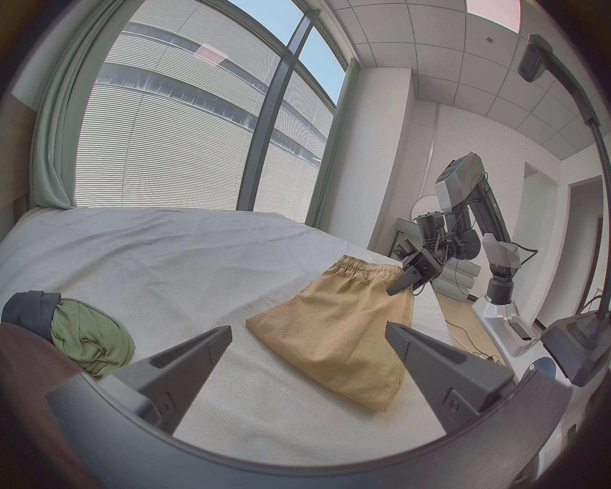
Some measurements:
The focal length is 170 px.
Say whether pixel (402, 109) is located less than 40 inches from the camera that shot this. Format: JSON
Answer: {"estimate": false}
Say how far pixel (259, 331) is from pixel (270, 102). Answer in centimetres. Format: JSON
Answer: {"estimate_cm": 172.6}
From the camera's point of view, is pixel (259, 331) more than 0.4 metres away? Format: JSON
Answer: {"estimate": false}
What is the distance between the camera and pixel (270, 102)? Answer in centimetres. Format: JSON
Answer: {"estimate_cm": 118.2}
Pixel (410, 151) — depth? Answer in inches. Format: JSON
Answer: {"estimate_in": 84.0}
